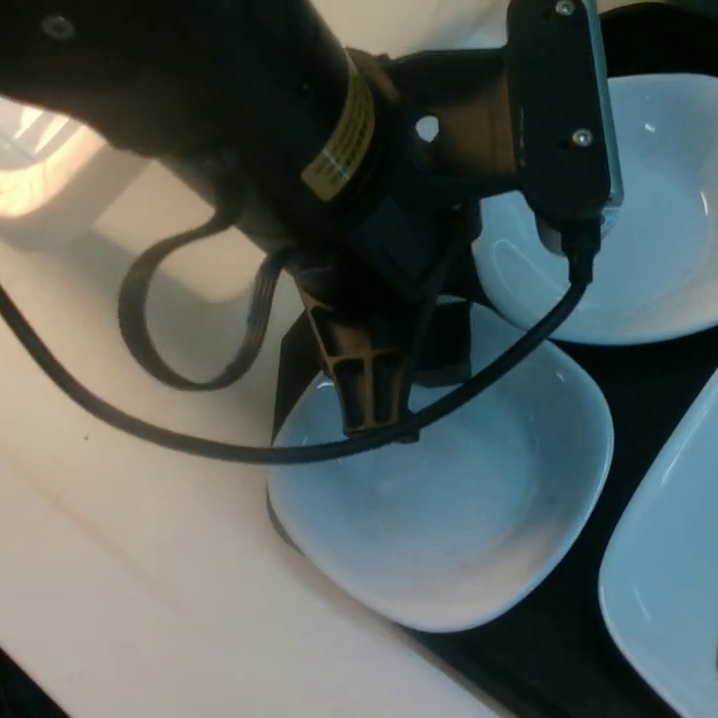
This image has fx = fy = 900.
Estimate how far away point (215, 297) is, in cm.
44.5
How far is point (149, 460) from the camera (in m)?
0.421
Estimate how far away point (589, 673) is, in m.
0.336
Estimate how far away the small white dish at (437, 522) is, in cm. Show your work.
Actual size ~ 12.7 cm
Edge pixels: (322, 572), (612, 438)
Size in the image = sqrt((612 - 322)**2 + (572 - 438)**2) = 319 px
Depth = focal length * actual size / size in the image = 900 * 12.7 / 319 = 35.8 cm
